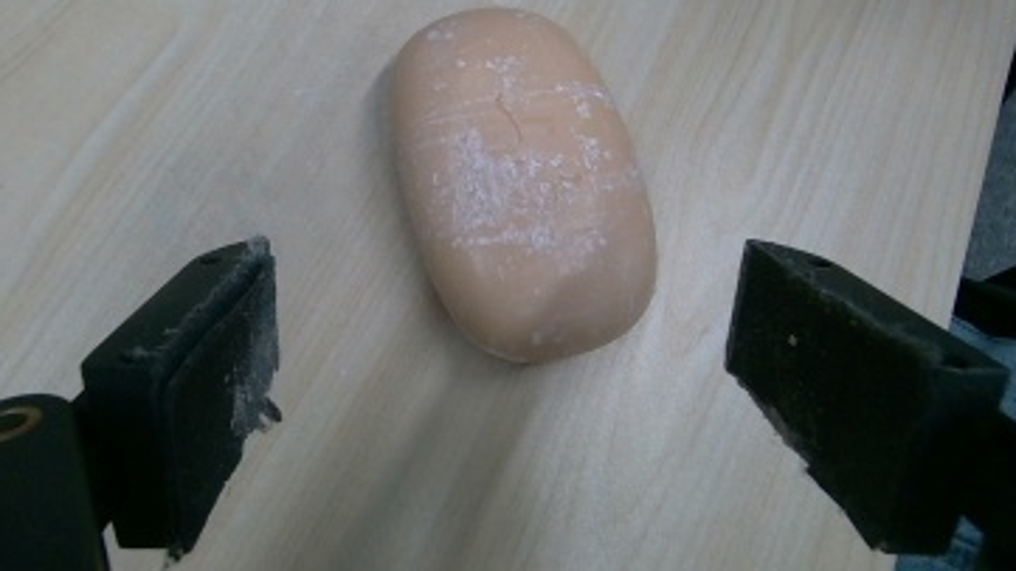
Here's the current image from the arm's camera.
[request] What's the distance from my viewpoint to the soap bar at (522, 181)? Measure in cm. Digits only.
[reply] 14.0
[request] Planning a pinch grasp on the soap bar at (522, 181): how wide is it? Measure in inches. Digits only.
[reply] 2.2
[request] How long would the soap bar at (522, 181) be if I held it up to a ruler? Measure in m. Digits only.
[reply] 0.091
